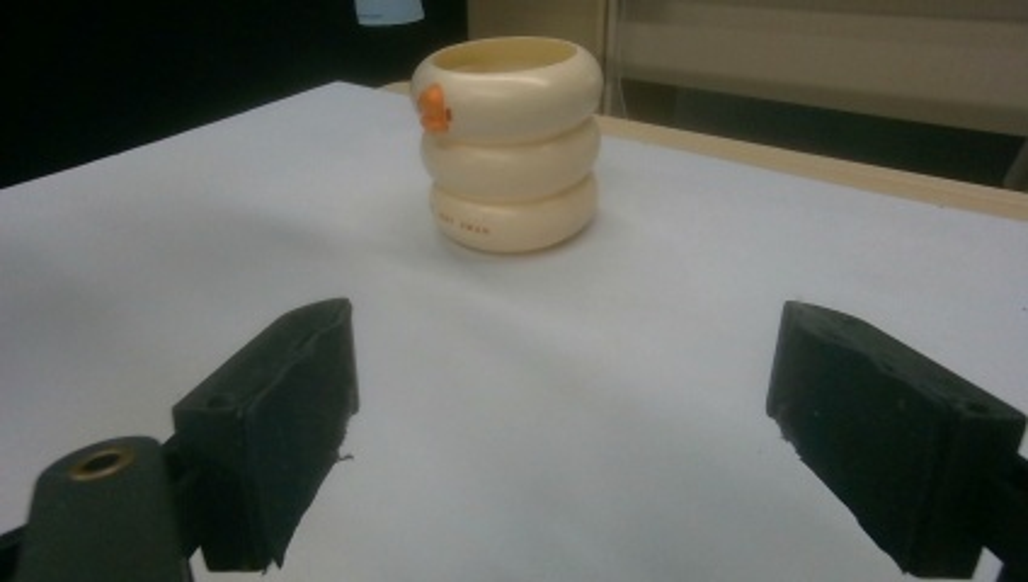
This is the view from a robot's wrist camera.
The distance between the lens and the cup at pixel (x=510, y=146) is 26.6 centimeters.
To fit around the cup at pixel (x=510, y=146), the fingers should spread 9.4 centimeters.
